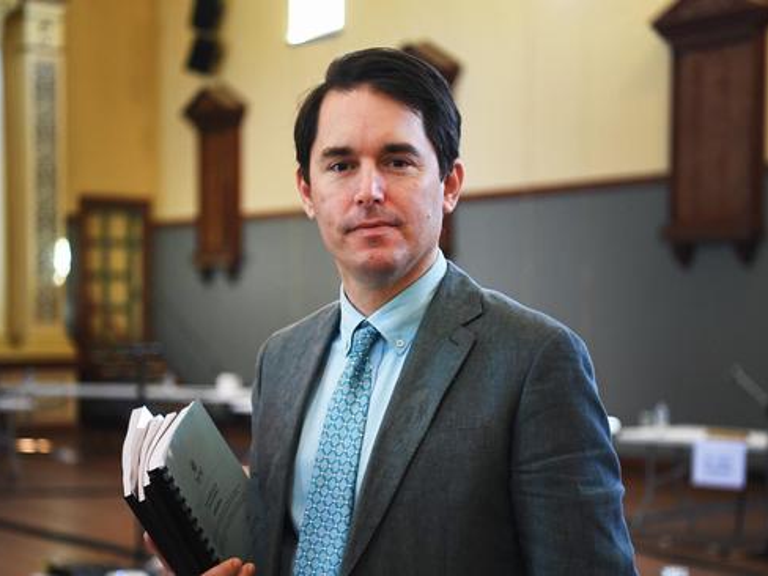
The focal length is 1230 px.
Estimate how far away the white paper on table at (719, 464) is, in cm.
616.8
